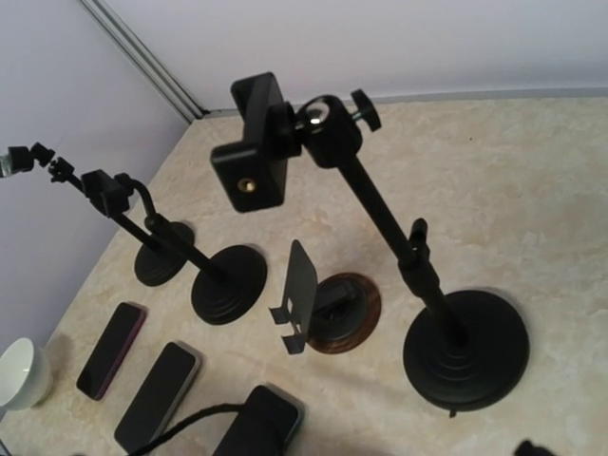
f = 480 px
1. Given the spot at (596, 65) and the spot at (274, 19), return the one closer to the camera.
The spot at (596, 65) is closest.
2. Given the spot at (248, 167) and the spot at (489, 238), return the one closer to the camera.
The spot at (248, 167) is closest.
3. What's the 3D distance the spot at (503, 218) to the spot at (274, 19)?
They're about 0.448 meters apart.
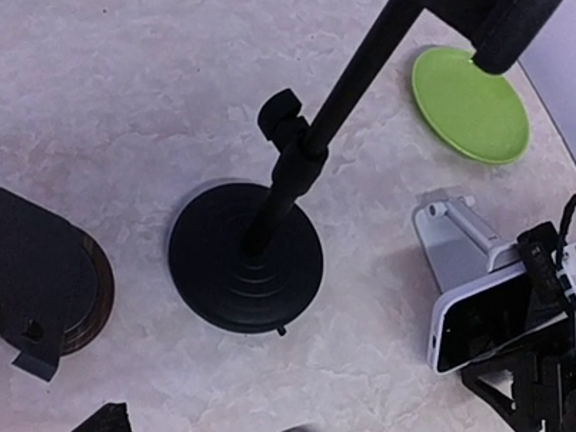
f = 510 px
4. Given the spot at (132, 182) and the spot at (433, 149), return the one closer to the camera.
The spot at (132, 182) is closest.
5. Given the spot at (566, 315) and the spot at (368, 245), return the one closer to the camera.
The spot at (566, 315) is closest.
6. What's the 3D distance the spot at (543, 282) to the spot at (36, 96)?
They're about 0.405 meters apart.
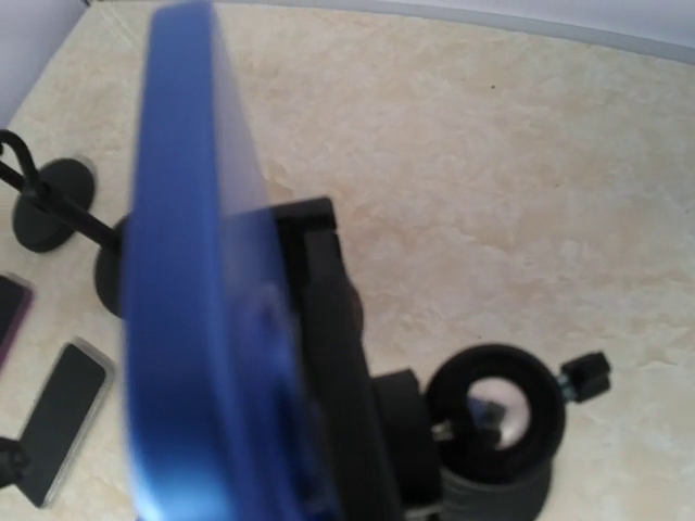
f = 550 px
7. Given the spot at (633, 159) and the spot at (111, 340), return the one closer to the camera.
The spot at (633, 159) is closest.
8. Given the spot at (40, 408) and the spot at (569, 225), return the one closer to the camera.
The spot at (569, 225) is closest.
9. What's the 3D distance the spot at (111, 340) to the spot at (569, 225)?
They're about 0.406 meters apart.
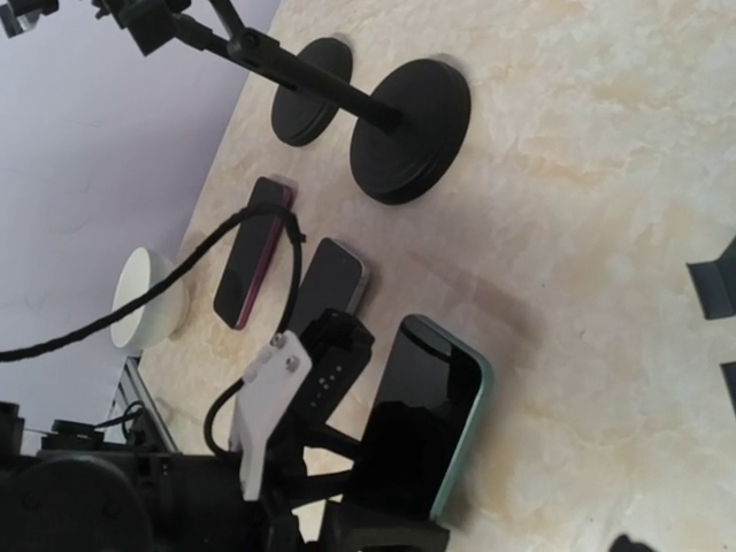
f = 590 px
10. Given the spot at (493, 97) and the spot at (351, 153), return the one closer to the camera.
The spot at (493, 97) is closest.
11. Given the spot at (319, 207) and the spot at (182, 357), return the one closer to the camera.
The spot at (319, 207) is closest.
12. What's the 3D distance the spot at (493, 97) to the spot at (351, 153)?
They're about 0.127 meters apart.
